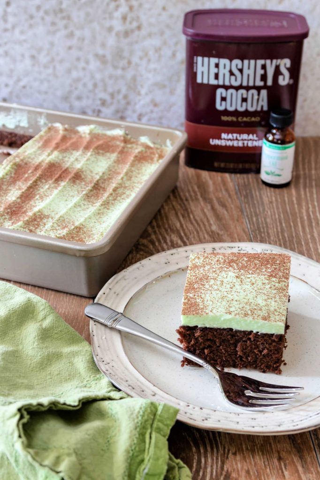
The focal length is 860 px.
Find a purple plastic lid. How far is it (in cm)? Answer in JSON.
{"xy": [245, 26], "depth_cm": 88.9}
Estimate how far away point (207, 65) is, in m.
0.880
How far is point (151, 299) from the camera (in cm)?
76.8
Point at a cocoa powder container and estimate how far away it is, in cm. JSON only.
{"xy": [237, 82], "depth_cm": 88.2}
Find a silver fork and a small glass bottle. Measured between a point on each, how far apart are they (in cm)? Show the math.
Silver fork: at (226, 379), depth ~ 69.0 cm
Small glass bottle: at (278, 150), depth ~ 87.7 cm
Difference across the image ~ 21.5 cm
Depth difference = 87.7 - 69.0 = 18.7 cm
Straight-line distance = sqrt(difference across the image**2 + depth difference**2) = sqrt(21.5**2 + 18.7**2) = 28.5 cm
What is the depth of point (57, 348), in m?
0.702
